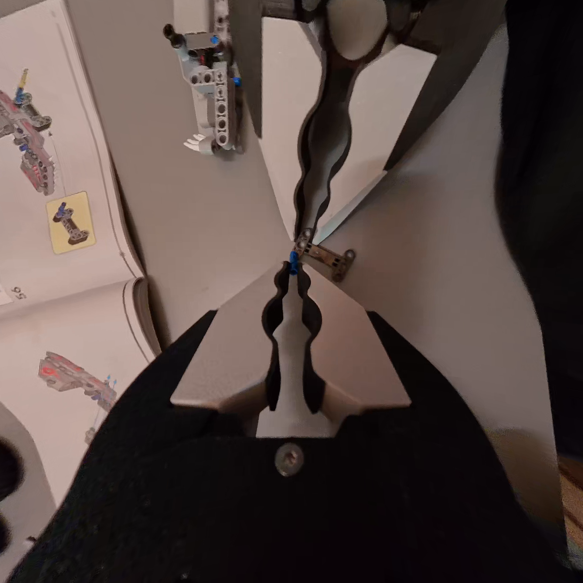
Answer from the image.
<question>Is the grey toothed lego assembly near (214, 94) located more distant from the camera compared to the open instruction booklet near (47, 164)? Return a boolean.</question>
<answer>False</answer>
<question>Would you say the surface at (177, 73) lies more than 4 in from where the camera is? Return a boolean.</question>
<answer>True</answer>
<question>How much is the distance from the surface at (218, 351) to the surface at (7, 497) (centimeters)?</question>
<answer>I'd say 29.1 cm.</answer>
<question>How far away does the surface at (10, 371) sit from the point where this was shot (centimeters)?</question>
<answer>17.0 cm or so.</answer>
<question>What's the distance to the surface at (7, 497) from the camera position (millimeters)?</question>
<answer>Maybe 204 mm.</answer>
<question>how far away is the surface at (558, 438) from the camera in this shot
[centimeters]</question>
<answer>Looks like 17.6 cm.</answer>
